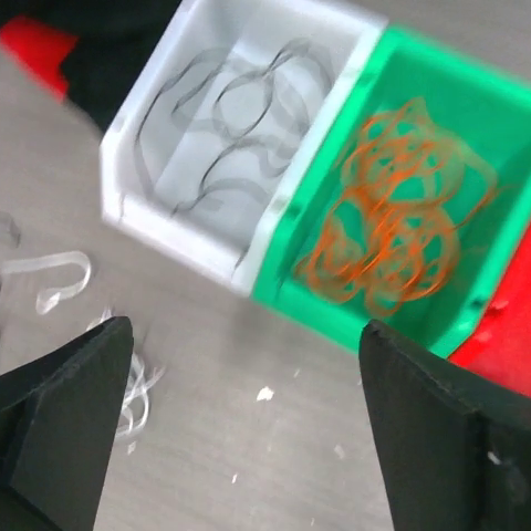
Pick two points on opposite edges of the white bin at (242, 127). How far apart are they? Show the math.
Actual size ≈ 11.9 cm
Edges: (143, 70), (313, 156)
Size in pixels = √((313 − 143)² + (156 − 70)²) = 191 px
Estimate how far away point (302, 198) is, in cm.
27.2
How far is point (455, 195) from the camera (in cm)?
33.3
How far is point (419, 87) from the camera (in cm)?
30.1
